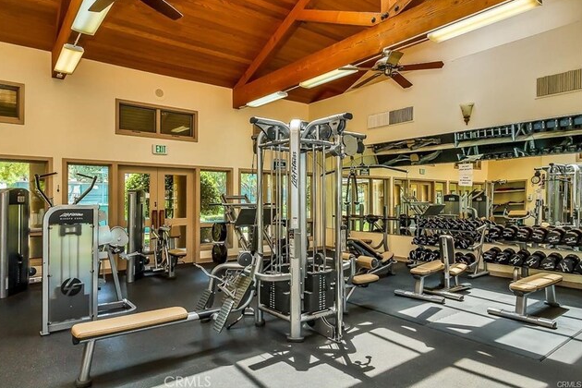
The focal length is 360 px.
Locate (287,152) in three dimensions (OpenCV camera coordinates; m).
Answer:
(-0.04, -0.51, 4.48)

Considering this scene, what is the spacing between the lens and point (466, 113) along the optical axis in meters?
6.62

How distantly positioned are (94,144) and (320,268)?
4.94 meters

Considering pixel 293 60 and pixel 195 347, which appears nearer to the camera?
pixel 195 347

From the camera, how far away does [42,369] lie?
294cm

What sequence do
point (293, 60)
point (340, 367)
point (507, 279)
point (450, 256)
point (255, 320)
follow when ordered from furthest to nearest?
1. point (293, 60)
2. point (507, 279)
3. point (450, 256)
4. point (255, 320)
5. point (340, 367)

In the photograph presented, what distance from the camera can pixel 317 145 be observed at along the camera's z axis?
390cm

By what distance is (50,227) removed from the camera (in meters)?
3.75

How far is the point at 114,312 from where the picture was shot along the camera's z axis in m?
4.39

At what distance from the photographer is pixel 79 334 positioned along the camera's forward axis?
2657 millimetres

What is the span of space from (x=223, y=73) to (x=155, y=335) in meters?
5.68

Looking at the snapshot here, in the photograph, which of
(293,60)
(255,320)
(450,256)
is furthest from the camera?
(293,60)

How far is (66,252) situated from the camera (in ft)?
12.6

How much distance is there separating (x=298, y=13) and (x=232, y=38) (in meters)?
1.39

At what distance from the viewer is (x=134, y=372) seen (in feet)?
9.56

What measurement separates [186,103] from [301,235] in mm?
5194

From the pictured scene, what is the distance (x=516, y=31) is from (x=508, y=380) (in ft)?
18.7

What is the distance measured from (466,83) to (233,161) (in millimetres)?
4976

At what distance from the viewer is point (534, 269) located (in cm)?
573

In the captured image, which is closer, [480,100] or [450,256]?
[450,256]

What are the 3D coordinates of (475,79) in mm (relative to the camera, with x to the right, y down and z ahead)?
(3331, -2063, 6563)

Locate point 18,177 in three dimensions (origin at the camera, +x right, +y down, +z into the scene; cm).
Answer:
(-451, -27, 598)

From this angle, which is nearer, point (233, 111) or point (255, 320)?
point (255, 320)
